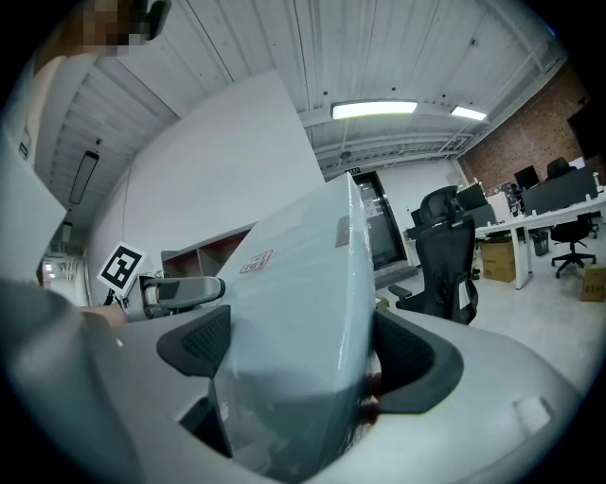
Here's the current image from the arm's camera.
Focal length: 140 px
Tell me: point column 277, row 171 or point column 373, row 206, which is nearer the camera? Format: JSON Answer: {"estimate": "point column 277, row 171"}
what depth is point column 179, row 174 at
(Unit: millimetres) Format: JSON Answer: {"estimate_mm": 806}
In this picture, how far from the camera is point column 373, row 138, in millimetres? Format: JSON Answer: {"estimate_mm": 2071}
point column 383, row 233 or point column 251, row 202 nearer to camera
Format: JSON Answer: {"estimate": "point column 251, row 202"}
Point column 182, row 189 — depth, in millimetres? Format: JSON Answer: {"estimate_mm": 784}
